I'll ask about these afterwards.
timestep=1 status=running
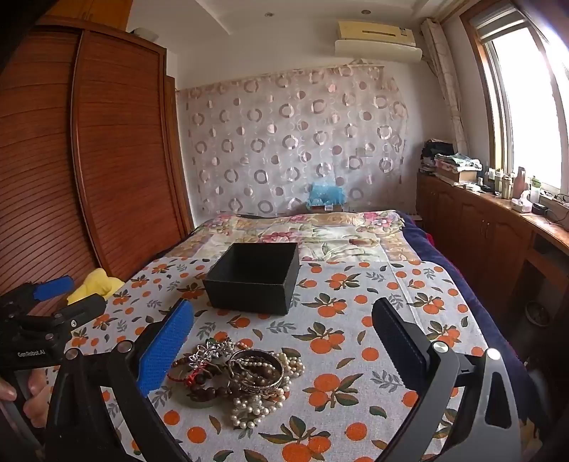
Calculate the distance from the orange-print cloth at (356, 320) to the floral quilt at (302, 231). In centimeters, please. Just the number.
108.0
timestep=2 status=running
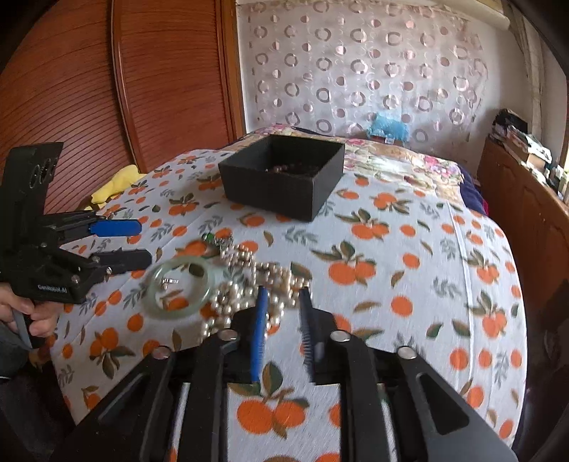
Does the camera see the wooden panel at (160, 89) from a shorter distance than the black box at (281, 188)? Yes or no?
No.
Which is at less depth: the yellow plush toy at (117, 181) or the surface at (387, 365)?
surface at (387, 365)
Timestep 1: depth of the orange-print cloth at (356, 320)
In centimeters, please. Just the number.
27.9
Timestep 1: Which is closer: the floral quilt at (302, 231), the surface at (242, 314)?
surface at (242, 314)
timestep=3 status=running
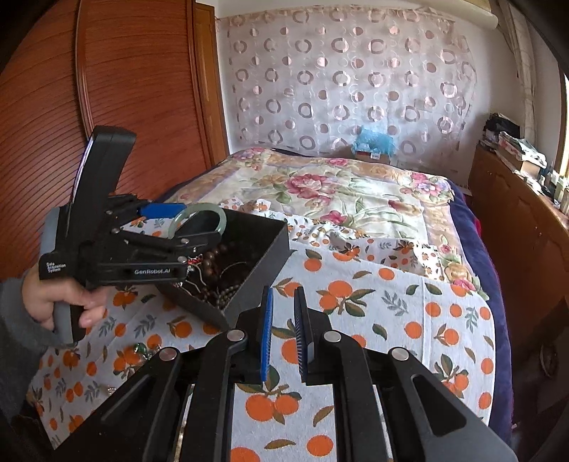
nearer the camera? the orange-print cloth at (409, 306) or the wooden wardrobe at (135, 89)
orange-print cloth
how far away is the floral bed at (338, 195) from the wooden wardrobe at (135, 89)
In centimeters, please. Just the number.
110.6
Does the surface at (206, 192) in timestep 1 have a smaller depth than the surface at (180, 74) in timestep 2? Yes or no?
No.
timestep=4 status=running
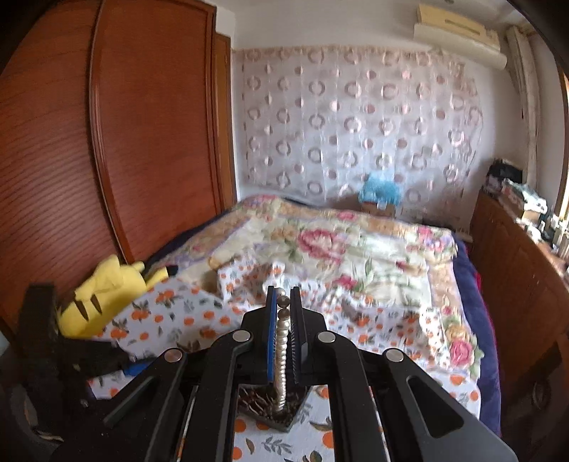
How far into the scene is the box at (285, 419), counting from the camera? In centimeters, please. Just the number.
18.1
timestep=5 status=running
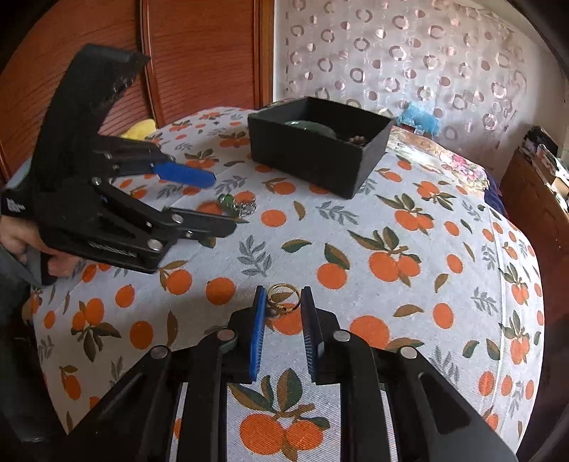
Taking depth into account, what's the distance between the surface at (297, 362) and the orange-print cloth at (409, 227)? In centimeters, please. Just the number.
15.1
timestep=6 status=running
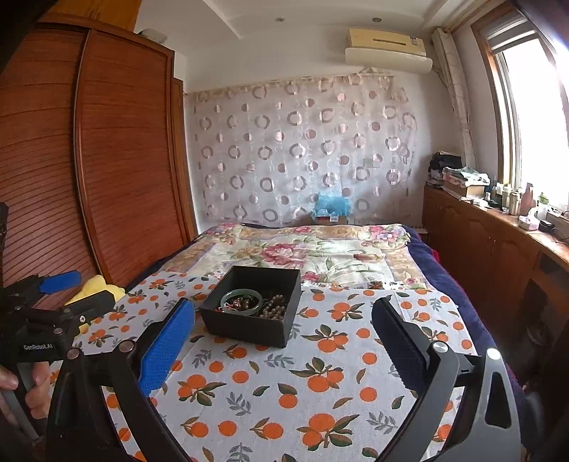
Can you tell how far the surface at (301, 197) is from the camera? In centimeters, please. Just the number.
216.3
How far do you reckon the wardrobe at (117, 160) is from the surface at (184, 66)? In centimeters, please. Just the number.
191.9
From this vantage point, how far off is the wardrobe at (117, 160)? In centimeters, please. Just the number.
79.6
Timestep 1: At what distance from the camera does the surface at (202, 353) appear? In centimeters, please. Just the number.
22.9
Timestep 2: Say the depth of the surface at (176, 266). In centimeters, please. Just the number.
21.1
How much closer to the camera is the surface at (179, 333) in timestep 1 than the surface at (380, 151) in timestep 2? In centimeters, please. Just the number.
105.5
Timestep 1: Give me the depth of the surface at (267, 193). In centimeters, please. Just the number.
222.8
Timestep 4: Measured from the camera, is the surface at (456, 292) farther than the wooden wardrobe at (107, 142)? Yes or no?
Yes.
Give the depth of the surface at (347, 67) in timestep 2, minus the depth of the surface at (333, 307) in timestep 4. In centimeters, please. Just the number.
72.4
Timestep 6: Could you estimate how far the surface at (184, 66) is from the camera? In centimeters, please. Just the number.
175.3
